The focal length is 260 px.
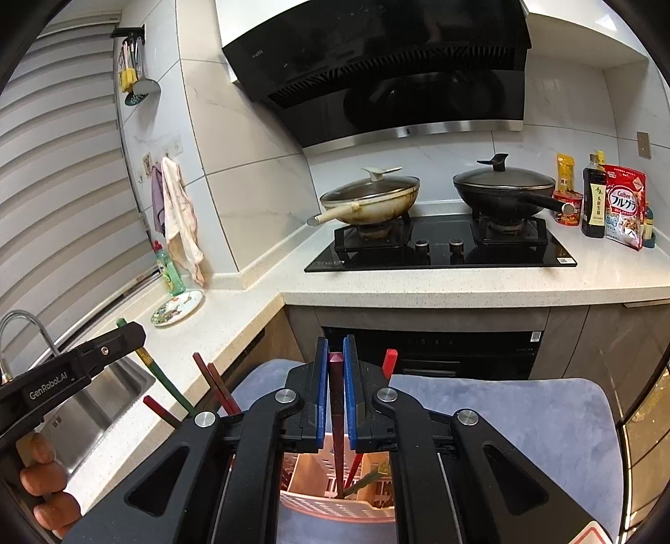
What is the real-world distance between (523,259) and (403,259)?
0.325 meters

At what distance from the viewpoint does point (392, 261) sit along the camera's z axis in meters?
0.682

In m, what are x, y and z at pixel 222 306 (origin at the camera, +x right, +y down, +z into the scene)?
(-0.322, 0.072, 0.681)

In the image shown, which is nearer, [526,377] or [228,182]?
[526,377]

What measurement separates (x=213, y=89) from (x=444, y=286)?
0.859 m

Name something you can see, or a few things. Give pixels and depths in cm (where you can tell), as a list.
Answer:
- black hob [440,250]: 67.1 cm
- grey-blue cloth [523,418]: 26.8 cm
- dark red chopstick [336,401]
- green chopstick [161,374]

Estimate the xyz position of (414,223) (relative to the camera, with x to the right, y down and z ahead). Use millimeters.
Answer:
(289, -215, 916)

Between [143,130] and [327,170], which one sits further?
[327,170]

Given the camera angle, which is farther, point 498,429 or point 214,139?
point 214,139

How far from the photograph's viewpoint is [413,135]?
822mm

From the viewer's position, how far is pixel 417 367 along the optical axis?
660mm

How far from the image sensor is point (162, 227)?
690mm

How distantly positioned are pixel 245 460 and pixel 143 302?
3.450 feet

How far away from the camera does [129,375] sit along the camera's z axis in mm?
475

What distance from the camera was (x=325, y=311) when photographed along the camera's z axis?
2.213ft

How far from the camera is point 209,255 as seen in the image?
0.746 meters

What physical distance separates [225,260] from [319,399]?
0.734 metres

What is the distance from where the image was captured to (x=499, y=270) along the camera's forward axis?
520mm
